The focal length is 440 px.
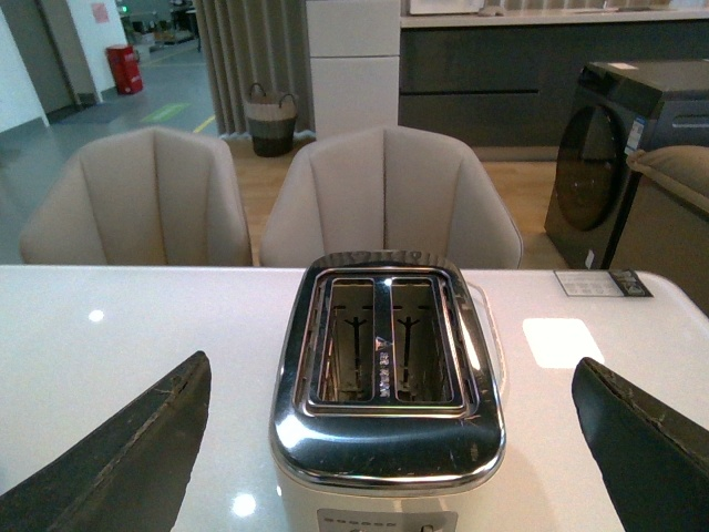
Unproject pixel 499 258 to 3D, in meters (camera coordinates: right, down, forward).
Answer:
(0.279, -0.023, 0.850)

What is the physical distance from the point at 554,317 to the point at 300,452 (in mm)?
531

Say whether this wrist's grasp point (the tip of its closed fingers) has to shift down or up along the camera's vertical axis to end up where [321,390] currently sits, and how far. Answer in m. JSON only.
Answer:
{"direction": "down", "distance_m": 0.062}

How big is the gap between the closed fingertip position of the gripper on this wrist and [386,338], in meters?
0.250

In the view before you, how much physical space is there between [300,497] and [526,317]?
50.6 centimetres

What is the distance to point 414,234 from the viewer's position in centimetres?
93.0

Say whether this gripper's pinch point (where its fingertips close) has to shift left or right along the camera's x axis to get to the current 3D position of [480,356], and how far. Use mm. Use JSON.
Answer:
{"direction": "right", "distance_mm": 87}

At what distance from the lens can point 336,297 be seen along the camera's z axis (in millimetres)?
426

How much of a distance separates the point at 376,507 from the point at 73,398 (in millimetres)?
472

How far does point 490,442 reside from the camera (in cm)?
26.9

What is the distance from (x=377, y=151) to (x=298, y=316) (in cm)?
59.8

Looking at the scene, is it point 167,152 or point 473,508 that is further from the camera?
point 167,152

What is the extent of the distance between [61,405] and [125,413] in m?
0.588

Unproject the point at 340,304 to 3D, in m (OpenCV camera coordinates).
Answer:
(-0.013, 0.033, 0.432)

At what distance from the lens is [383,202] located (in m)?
0.920

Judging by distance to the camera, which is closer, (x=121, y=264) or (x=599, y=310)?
(x=599, y=310)

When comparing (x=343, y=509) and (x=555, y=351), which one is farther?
(x=555, y=351)

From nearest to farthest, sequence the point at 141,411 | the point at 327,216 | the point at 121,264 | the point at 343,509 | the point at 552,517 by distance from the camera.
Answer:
the point at 141,411
the point at 343,509
the point at 552,517
the point at 327,216
the point at 121,264

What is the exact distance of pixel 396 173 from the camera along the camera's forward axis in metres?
0.902

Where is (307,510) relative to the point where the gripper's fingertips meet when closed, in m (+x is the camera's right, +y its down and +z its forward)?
(-0.037, 0.128, 0.175)

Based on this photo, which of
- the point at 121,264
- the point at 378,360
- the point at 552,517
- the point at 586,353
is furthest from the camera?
the point at 121,264

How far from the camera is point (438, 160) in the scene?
891mm

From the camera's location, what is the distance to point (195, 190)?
948 millimetres

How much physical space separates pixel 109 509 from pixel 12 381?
674 millimetres

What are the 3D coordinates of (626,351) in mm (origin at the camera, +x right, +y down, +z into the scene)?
(380, 113, 611)

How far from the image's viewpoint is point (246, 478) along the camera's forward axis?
0.457 metres

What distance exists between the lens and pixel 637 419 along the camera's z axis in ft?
0.261
